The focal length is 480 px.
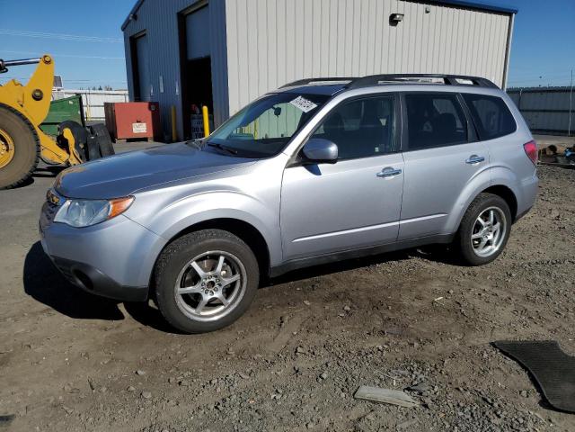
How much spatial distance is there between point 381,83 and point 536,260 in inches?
103

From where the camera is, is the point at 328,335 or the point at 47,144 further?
the point at 47,144

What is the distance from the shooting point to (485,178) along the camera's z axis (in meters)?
4.61

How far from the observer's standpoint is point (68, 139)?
9.34 m

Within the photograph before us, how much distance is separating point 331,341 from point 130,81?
19796mm

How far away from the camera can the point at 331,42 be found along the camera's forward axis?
41.2 feet

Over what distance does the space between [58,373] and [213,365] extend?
3.19 ft

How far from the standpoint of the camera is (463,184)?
14.7 ft

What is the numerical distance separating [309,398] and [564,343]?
196 centimetres

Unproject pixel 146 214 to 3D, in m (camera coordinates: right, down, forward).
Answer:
(-0.93, -0.01, 3.14)

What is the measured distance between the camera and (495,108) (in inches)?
194

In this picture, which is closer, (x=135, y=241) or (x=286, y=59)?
(x=135, y=241)

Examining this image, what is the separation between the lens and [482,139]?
4684 millimetres

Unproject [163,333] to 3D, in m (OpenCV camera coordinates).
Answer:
(-0.91, 0.87, 3.52)

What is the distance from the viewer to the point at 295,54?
12.0m

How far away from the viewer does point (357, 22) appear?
12.9 metres

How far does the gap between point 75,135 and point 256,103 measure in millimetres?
6194

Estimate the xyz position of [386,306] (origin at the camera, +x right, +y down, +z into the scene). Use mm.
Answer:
(833, 757, 3992)

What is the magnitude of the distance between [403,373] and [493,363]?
0.63m

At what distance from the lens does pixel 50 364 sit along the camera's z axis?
10.2ft

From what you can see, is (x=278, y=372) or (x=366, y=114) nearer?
(x=278, y=372)

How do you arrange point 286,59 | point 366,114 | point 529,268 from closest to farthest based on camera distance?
point 366,114 < point 529,268 < point 286,59

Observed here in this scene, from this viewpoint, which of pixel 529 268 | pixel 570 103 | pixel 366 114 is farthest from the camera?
pixel 570 103
